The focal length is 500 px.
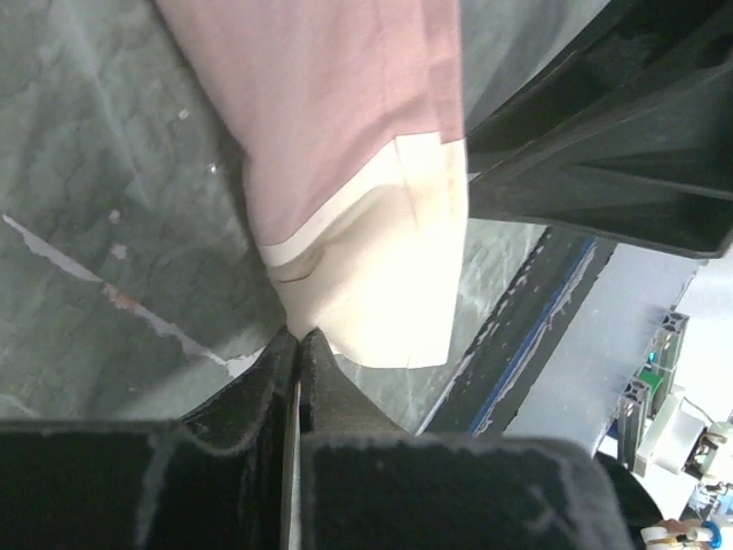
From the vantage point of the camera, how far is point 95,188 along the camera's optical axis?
104mm

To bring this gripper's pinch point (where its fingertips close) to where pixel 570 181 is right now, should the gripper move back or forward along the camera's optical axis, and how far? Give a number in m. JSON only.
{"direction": "forward", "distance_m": 0.019}

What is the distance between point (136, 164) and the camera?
0.359ft

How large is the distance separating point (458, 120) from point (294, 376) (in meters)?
0.086

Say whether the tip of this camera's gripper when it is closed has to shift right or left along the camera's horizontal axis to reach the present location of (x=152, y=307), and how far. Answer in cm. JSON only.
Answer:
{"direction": "left", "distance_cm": 3.7}

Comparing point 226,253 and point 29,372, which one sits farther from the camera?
point 226,253

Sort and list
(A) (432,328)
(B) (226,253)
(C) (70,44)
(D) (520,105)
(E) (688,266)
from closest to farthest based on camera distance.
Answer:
(C) (70,44)
(B) (226,253)
(A) (432,328)
(D) (520,105)
(E) (688,266)

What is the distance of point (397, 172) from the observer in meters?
0.142

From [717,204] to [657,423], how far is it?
0.908 metres

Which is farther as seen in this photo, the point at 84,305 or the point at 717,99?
the point at 717,99

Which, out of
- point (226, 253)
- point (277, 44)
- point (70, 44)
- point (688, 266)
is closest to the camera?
point (70, 44)

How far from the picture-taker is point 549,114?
180mm

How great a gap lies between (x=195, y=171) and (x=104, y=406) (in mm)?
66

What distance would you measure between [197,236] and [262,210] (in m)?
0.019

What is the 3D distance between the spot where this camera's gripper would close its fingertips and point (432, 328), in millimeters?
42

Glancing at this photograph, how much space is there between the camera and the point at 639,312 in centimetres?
58.8

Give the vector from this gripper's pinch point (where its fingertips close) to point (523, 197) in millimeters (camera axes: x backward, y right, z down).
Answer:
(-24, 72, -44)

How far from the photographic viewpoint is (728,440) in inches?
35.37

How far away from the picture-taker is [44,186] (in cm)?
9.6

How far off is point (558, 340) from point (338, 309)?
0.284 m

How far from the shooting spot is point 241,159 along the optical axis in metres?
0.130

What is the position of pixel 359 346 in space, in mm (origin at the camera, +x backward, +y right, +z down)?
(-153, -3, 22)

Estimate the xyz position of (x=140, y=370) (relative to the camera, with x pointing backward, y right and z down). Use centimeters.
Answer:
(-12.8, -6.1, 2.6)

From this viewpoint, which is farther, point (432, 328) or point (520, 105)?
point (520, 105)

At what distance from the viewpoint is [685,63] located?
13.5 centimetres

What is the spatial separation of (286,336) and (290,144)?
0.050m

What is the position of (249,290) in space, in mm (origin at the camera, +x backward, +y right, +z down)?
(-148, -36, 5)
